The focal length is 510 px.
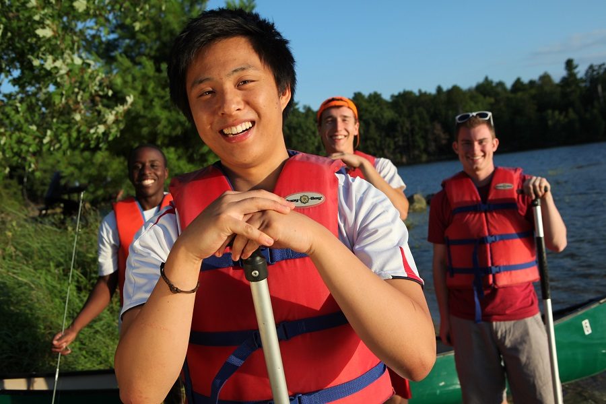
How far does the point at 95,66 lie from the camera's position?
6812mm

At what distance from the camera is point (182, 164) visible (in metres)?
9.81

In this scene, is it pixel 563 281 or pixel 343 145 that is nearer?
pixel 343 145

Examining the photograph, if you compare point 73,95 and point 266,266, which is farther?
point 73,95

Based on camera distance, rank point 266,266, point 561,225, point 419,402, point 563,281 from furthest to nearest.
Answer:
point 563,281, point 419,402, point 561,225, point 266,266

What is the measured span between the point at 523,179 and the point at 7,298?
5423mm

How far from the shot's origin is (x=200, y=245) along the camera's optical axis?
128 cm

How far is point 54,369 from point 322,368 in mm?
4710

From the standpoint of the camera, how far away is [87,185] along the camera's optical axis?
1058cm

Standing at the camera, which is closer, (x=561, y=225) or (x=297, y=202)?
(x=297, y=202)

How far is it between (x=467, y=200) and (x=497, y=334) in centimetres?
103

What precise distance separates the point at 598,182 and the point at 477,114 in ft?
94.7

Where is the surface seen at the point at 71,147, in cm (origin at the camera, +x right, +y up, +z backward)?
(-411, 98, -908)

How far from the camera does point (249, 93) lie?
1563 millimetres

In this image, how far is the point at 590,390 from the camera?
582cm

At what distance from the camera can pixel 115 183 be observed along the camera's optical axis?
10.6 m

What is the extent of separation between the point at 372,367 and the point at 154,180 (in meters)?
2.97

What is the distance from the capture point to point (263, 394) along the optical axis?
1.52 metres

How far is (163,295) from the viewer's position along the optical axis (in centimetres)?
134

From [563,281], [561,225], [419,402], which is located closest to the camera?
[561,225]

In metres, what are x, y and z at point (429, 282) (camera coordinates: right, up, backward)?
(3.12, -1.99, -12.63)

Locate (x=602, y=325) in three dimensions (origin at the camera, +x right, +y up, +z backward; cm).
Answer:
(303, -125, -516)

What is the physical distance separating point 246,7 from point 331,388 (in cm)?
969
